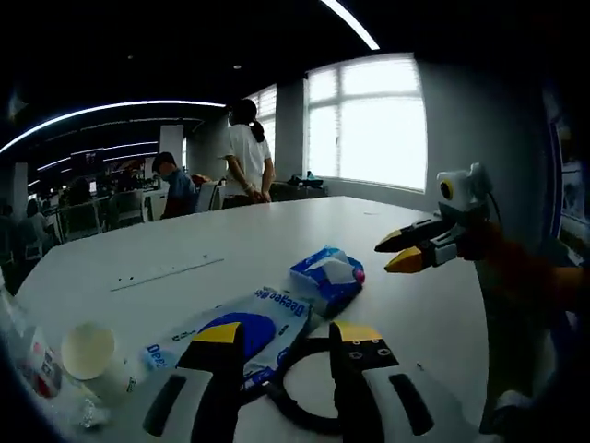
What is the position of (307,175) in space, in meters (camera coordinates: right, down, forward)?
(0.232, -0.915, 2.952)

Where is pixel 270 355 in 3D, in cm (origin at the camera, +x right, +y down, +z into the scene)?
(-2.5, 13.6, 18.8)

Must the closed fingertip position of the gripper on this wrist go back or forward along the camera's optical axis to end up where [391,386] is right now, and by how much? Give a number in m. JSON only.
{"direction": "back", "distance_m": 0.077}

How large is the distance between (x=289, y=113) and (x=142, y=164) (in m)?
3.99

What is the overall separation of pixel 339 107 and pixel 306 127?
684 millimetres

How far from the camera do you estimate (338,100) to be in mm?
2349

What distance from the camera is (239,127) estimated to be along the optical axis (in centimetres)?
145.8

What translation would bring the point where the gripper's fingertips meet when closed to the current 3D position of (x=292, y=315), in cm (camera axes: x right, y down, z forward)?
(0.3, 6.2, 13.0)

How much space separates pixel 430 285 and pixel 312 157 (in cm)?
293.0

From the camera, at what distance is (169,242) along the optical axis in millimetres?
533

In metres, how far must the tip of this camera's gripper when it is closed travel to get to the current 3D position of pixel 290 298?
0.16

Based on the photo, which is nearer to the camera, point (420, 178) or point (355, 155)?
point (420, 178)

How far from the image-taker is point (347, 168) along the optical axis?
2.55 m

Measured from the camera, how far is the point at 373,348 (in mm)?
74

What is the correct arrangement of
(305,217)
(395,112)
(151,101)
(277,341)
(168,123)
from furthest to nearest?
(168,123) → (151,101) → (395,112) → (305,217) → (277,341)

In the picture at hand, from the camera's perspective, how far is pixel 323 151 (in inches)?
110.04

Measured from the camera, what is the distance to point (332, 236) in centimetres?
67.2

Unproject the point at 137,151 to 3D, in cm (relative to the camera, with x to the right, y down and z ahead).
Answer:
(-404.7, -215.5, 353.9)

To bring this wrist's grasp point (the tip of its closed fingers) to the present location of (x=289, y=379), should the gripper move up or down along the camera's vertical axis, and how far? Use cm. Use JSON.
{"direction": "down", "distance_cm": 10.8}

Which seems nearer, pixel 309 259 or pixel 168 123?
pixel 309 259

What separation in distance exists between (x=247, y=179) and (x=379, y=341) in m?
1.65

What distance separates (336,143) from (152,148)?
15.344ft

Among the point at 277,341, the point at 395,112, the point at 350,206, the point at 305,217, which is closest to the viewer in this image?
the point at 277,341

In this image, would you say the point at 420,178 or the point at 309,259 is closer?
the point at 309,259

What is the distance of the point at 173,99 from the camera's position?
2971 millimetres

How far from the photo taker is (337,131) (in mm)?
2519

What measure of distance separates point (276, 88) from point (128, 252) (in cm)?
406.1
